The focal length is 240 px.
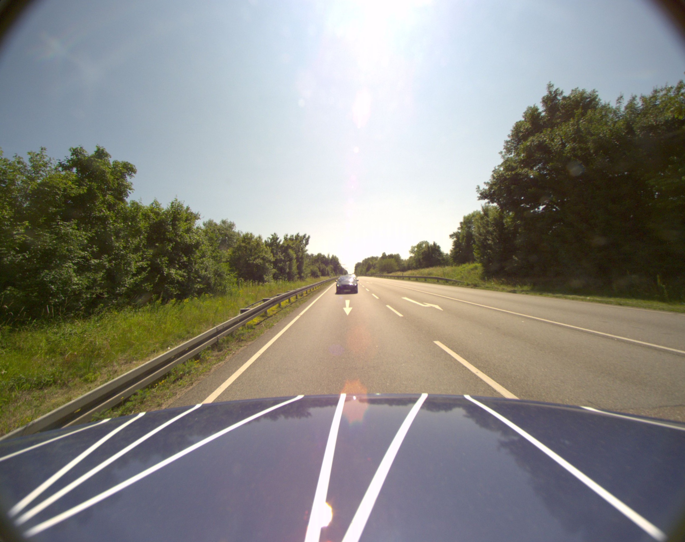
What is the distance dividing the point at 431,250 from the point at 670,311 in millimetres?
67527

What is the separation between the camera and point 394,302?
1297cm

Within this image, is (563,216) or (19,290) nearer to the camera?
(19,290)

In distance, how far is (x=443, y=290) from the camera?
59.3ft

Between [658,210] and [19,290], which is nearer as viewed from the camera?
[19,290]

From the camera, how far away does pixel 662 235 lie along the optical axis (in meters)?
10.6

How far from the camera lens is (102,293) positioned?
6.97 metres

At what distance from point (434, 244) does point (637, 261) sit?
64.1 meters

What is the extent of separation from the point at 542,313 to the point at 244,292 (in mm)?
14803

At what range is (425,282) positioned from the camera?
2950cm

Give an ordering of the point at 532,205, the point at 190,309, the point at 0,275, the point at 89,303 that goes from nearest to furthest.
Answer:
the point at 0,275 < the point at 89,303 < the point at 190,309 < the point at 532,205

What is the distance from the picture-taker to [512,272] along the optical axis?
20002 millimetres

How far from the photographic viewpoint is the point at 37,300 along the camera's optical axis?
5.14m

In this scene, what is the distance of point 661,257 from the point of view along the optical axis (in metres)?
10.8

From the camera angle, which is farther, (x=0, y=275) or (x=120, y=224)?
(x=120, y=224)

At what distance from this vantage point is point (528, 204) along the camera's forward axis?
17078mm

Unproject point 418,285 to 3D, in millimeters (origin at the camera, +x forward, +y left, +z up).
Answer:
(24434, -7614, -1227)

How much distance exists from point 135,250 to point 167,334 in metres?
3.42

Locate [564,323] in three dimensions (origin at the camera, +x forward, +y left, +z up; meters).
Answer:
(7.05, -6.46, -1.44)

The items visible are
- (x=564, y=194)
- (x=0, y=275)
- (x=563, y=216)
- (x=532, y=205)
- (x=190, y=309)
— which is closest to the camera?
(x=0, y=275)

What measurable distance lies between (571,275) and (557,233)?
2731 millimetres

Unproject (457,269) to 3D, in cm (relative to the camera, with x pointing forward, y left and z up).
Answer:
(3174, -1496, 50)

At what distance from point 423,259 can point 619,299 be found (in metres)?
65.8
